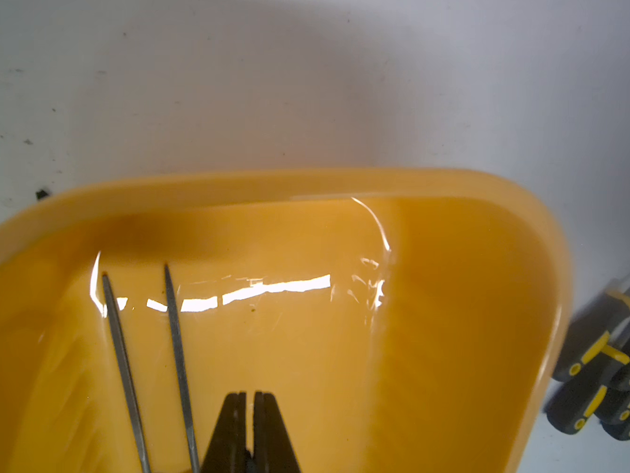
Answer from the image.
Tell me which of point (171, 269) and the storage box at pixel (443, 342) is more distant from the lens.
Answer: The storage box at pixel (443, 342)
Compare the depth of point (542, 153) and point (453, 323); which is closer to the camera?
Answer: Point (453, 323)
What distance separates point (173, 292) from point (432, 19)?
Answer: 0.146 m
